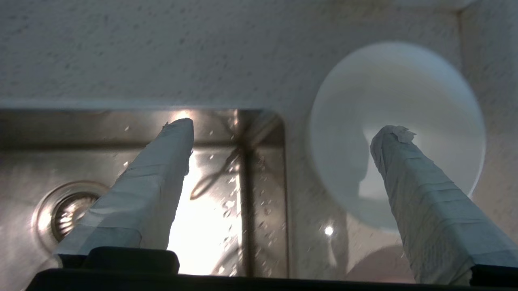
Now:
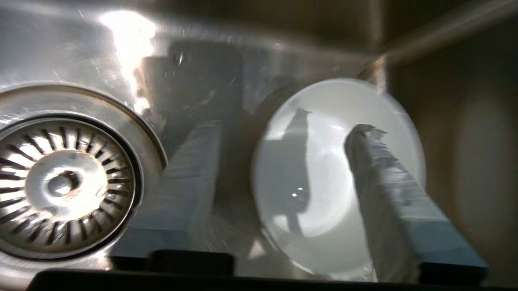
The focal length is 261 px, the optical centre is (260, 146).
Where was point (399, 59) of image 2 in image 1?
[246, 152]
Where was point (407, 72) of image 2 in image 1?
[249, 160]
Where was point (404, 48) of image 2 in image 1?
[245, 148]
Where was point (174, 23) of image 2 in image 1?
[131, 151]
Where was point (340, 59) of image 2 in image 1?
[219, 152]
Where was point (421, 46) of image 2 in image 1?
[248, 149]
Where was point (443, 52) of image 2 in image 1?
[251, 155]
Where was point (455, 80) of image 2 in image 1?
[254, 170]
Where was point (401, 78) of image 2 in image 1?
[248, 162]
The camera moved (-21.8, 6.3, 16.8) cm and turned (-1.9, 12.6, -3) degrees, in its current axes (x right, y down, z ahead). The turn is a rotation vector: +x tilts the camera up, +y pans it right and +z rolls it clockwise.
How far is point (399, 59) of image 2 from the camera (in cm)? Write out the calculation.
Same point in image 1: (246, 152)
Lens distortion: small
Without the rotation = (246, 152) rotated by (1.9, -12.6, 3) degrees = (187, 141)
Parallax in x = 187 - 399 = -212 px
Pixels from centre = 187 - 260 = -73 px
Depth = (focal length * move right - pixels from centre * move ahead) / parallax = (261 * (-21.8) - (-73) * 16.8) / (-212) = (-5689.8 - (-1226.4)) / (-212) = -4463.4 / (-212) = 21.1 cm
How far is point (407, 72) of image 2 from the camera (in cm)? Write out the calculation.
Same point in image 1: (249, 160)
Lens distortion: small
Without the rotation = (249, 160) rotated by (1.9, -12.6, 3) degrees = (190, 149)
Parallax in x = 190 - 407 = -217 px
Pixels from centre = 190 - 260 = -70 px
Depth = (focal length * move right - pixels from centre * move ahead) / parallax = (261 * (-21.8) - (-70) * 16.8) / (-217) = (-5689.8 - (-1176)) / (-217) = -4513.8 / (-217) = 20.8 cm
